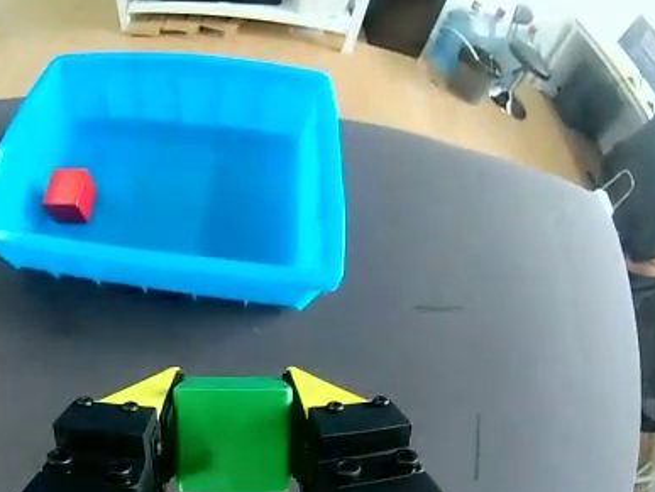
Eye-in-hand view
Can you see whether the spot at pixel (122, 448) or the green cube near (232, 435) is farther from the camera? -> green cube near (232, 435)
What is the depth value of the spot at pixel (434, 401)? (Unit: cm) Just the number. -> 24.7
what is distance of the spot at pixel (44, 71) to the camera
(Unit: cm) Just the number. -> 18.7
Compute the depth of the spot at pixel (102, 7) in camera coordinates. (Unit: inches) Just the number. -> 53.2
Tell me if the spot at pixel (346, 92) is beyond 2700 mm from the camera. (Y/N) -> N.
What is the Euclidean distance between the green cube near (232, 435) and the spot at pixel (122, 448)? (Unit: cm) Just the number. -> 3.2
